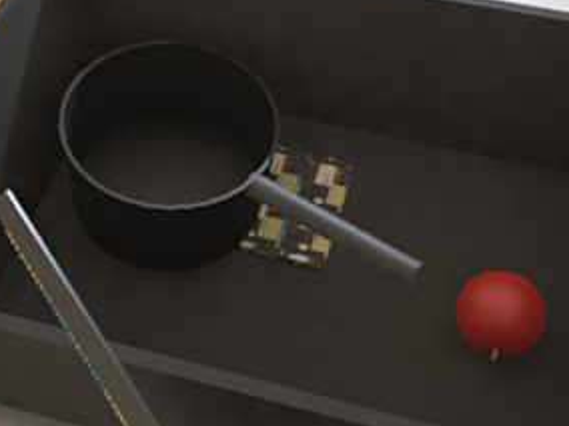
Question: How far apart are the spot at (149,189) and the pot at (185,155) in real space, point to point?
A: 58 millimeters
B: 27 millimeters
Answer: A

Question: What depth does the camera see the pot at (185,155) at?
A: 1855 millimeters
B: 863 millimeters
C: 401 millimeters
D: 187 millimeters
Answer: B

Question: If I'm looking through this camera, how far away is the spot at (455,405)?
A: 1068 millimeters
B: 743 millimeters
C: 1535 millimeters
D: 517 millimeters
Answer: B

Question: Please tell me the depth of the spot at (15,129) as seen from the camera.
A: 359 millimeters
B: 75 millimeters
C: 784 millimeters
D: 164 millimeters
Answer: C

